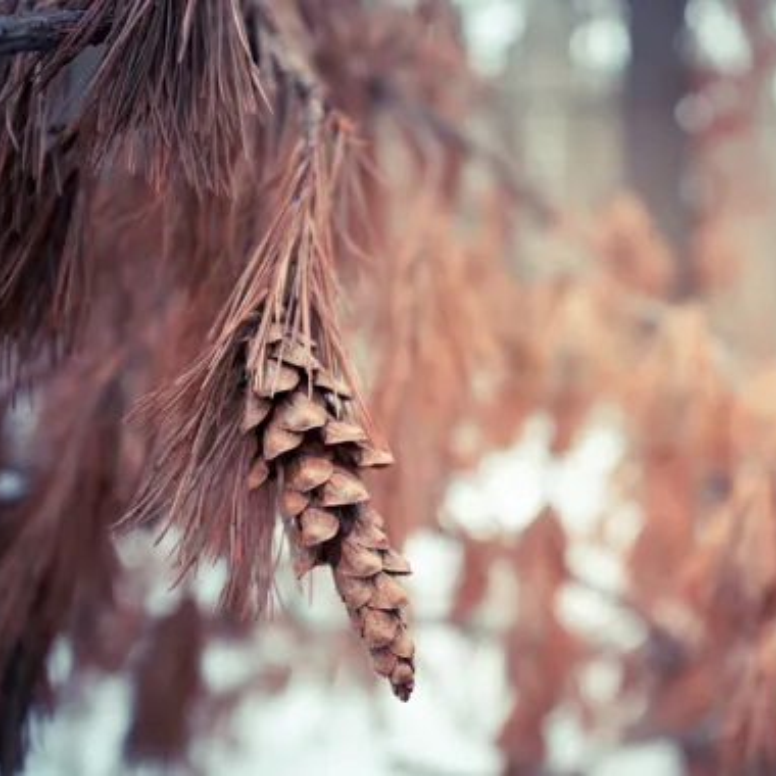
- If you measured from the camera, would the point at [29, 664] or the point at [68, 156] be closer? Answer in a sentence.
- Looking at the point at [29, 664] and the point at [68, 156], what sits nearer the lens is the point at [68, 156].
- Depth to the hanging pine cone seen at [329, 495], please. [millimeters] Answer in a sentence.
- From the viewpoint of this photo, the hanging pine cone seen at [329, 495] is 510 mm away.
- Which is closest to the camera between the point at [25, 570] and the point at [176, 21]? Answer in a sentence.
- Of the point at [176, 21] and the point at [25, 570], the one nearer the lens is the point at [176, 21].
